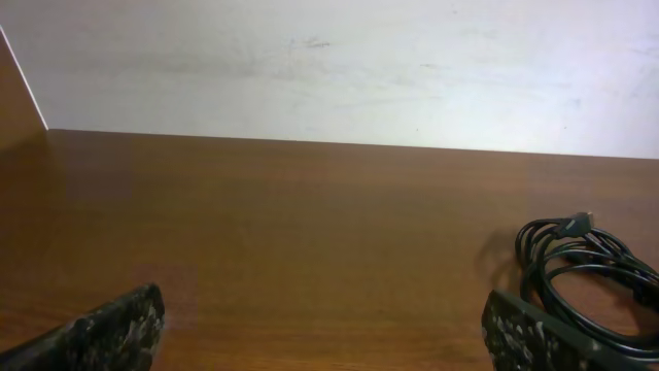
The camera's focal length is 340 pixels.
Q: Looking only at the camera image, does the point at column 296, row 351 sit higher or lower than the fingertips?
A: Lower.
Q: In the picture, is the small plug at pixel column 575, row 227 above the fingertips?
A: Yes.
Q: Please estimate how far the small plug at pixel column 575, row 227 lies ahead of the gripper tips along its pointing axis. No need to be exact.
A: Approximately 8 inches.
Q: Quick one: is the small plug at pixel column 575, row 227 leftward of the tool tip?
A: no
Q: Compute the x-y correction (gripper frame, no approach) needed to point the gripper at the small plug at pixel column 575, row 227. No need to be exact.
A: Right 10 inches; down 4 inches.
